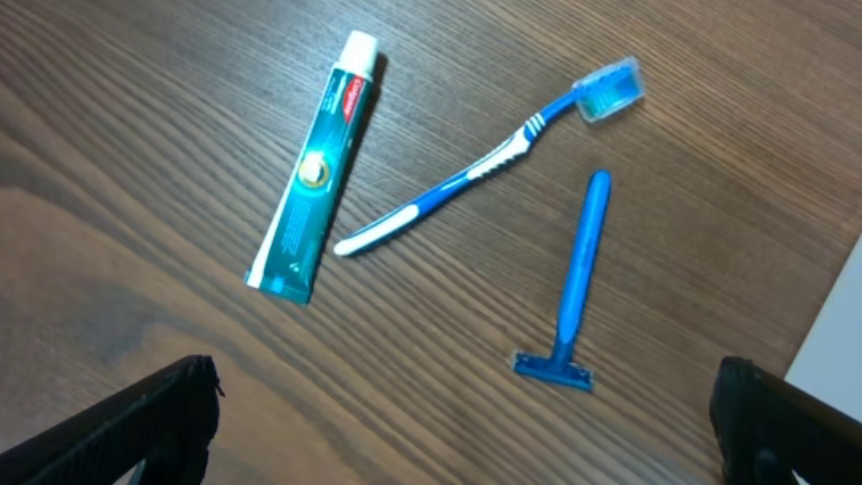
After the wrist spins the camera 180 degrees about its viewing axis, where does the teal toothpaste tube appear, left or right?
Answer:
Right.
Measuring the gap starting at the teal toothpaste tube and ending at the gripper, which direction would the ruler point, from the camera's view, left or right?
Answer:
Right.
